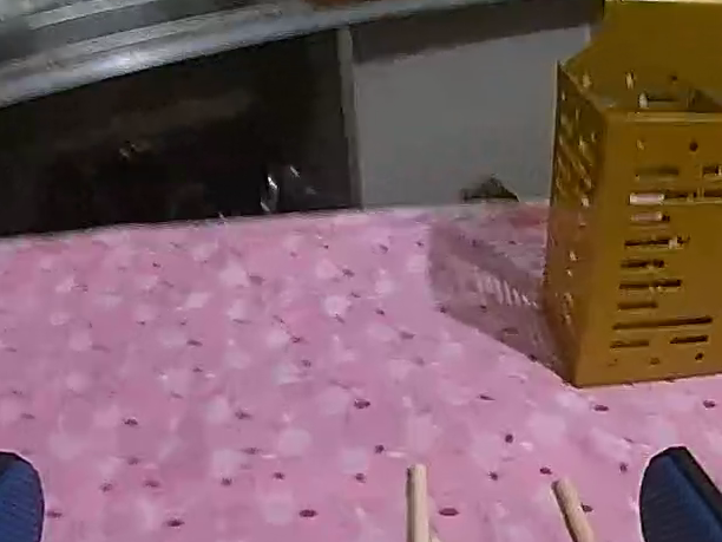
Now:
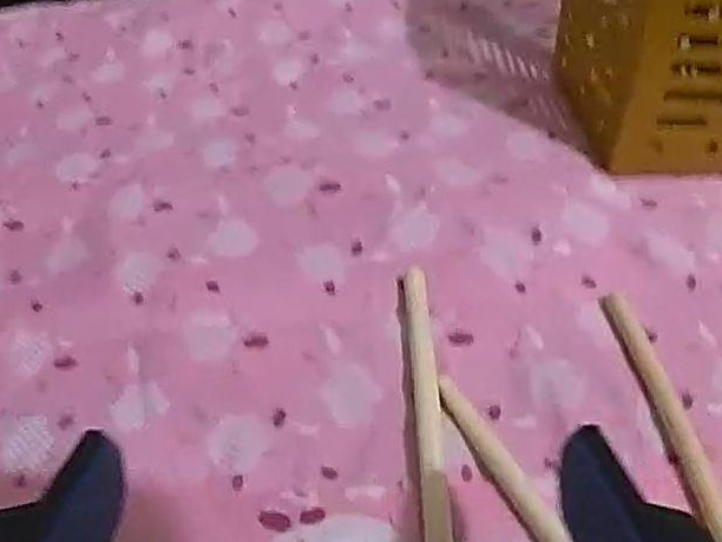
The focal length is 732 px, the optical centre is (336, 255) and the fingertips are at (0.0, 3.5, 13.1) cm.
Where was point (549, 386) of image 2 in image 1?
out of view
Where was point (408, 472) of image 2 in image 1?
out of view
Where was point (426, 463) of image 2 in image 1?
out of view
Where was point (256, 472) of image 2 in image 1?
out of view
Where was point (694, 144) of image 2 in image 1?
[640, 360]
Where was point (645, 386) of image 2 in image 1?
out of view
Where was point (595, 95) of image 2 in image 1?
[565, 325]
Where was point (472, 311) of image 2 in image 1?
[458, 492]
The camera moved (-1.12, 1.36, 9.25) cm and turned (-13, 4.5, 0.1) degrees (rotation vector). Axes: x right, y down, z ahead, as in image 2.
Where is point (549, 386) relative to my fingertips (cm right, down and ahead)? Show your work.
In image 1: out of view, so can't triangulate
Estimated depth ~ 17.8 cm
Right of the camera ~ 5.4 cm
Down from the camera ~ 3.3 cm
Offset = (right, down, depth) - fingertips = (5.4, 3.3, 17.8) - (0.0, 3.5, 13.1) = (5.4, -0.2, 4.7) cm
If I closed now, would that point be between the fingertips? no
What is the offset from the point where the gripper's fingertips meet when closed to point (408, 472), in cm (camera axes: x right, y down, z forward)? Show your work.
In image 1: out of view, so can't triangulate
Estimated depth ~ 16.2 cm
Right of the camera ~ 1.7 cm
Down from the camera ~ 5.0 cm
Offset = (right, down, depth) - fingertips = (1.7, 5.0, 16.2) - (0.0, 3.5, 13.1) = (1.7, 1.5, 3.1) cm
If I closed now, would that point be between the fingertips? no
